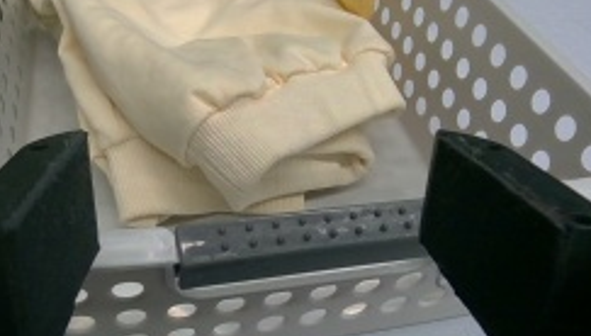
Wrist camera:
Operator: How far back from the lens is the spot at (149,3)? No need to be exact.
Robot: 27 centimetres or so.
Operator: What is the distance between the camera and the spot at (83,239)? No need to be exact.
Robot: Depth: 9 centimetres.
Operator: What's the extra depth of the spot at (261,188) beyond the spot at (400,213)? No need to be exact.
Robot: Estimated 8 centimetres.
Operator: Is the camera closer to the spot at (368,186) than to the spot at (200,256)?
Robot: No
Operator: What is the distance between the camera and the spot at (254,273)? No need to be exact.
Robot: Approximately 12 centimetres.
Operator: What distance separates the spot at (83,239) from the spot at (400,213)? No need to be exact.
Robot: Close to 7 centimetres.
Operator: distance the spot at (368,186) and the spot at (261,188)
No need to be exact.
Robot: They're about 6 centimetres apart.
